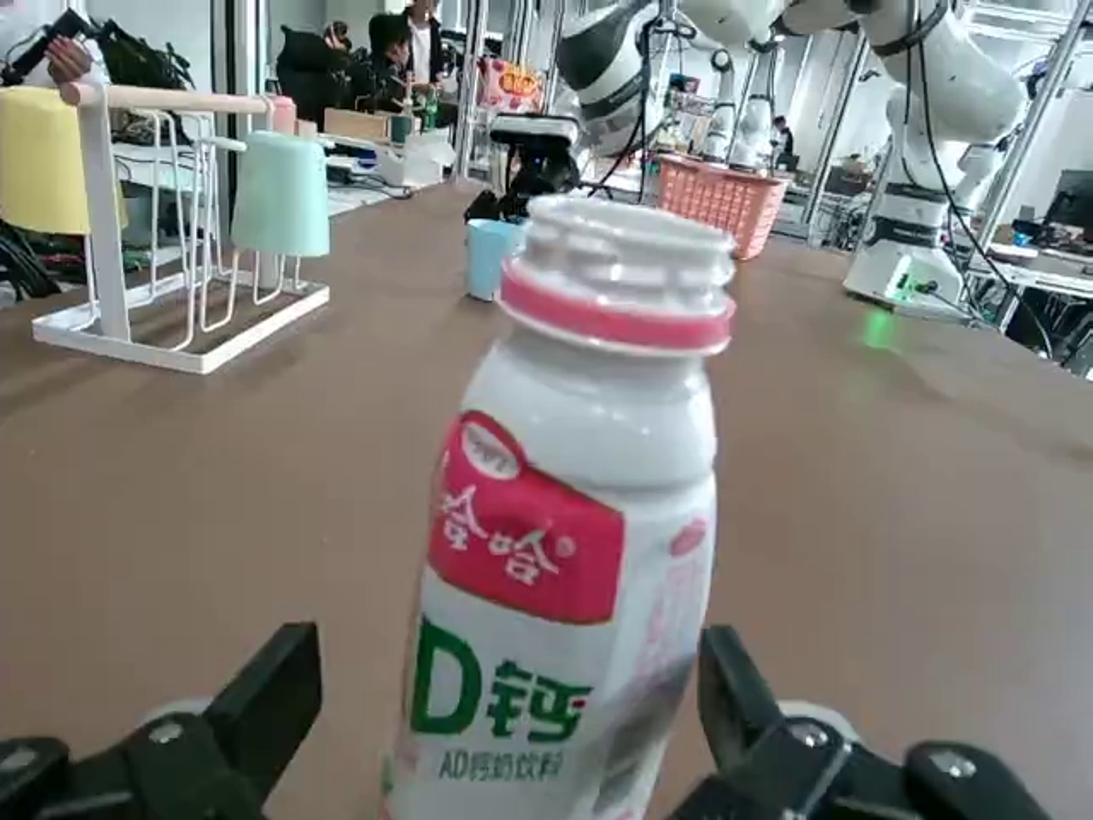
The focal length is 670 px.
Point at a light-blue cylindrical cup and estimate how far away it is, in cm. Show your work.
Position in the image: (490, 240)
Opposite edges: (493, 298), (496, 221)
Apparent size = √((496 - 493)² + (298 - 221)²) = 77 px
Physical size ≈ 8.5 cm
Distance = focal length · physical size / apparent size = 670 · 8.5 / 77 = 74.0 cm
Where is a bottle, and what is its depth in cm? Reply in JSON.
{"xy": [567, 568], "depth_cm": 10.7}
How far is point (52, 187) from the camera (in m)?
0.442
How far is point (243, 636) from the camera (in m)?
0.267
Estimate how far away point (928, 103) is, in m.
1.048
